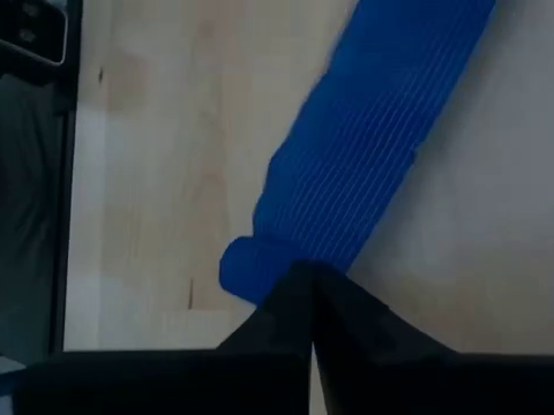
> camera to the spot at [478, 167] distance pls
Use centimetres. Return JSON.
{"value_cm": 11.4}
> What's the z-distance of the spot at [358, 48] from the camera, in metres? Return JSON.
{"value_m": 0.128}
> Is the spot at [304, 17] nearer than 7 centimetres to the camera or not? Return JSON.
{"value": false}
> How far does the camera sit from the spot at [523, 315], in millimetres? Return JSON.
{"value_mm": 102}
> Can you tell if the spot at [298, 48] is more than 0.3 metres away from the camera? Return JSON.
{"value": false}
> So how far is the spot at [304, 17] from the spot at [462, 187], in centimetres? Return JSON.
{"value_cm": 9.6}
